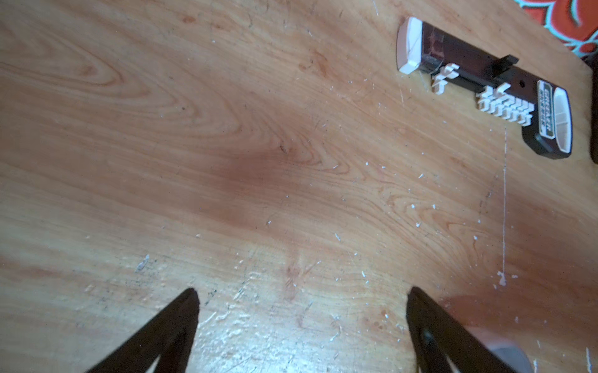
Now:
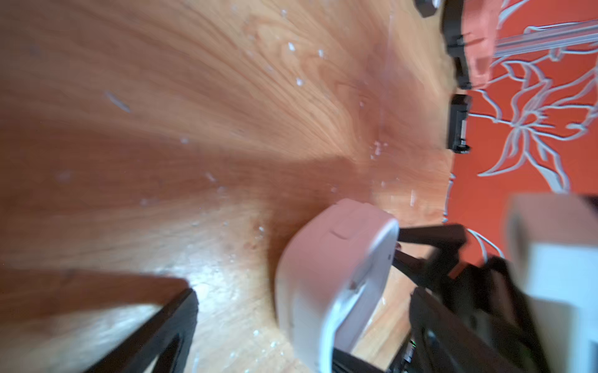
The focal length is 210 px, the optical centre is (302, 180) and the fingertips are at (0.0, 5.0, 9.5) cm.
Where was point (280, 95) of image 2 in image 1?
[404, 232]
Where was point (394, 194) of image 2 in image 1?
[543, 339]
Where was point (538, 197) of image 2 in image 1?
out of view
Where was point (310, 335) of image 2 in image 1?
out of view
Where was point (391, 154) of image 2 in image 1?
[525, 288]
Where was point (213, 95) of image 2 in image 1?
[369, 233]
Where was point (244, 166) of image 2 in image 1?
[379, 271]
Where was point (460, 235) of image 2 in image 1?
out of view
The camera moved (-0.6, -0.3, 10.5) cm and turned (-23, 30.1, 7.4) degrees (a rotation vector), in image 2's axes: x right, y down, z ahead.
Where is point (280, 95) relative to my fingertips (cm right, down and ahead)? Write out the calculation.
Same point in image 1: (404, 232)
Lens distortion: small, but non-square pixels can throw off triangulation
Depth by eye: about 11.6 cm
Right of the camera: about -1.2 cm
Down from the camera: about -4.4 cm
From the fingertips = (right, down, depth) - fingertips = (-1.2, -4.4, 11.6) - (0.0, 5.0, 9.5) = (-1.2, -9.4, 2.1) cm
Is that point where the fingertips would close? no
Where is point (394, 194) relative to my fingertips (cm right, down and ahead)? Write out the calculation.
Same point in image 1: (543, 339)
Lens distortion: small
With the camera's turn undone = (543, 339) rotated by (23, -30.1, -7.4) degrees = (365, 193)
Shift in x = 365 - 394 = -29 px
Pixels from centre = 365 - 302 = 63 px
Depth = (focal length * move right - pixels from centre * move ahead) / shift = (210 * (-0.6) - 63 * 10.5) / (-29) = (-126 - 661.5) / (-29) = -787.5 / (-29) = 27.2 cm
Right of the camera = (x - centre x) * depth / focal length = (394 - 302) * 27.2 / 210 = 11.9 cm
Down from the camera = (y - centre y) * depth / focal length = (194 - 180) * 27.2 / 210 = 1.8 cm
From the fingertips = (right, down, depth) - fingertips = (11.9, 1.8, 27.2) - (0.0, 5.0, 9.5) = (11.9, -3.2, 17.7) cm
Is that point where the fingertips would close? no
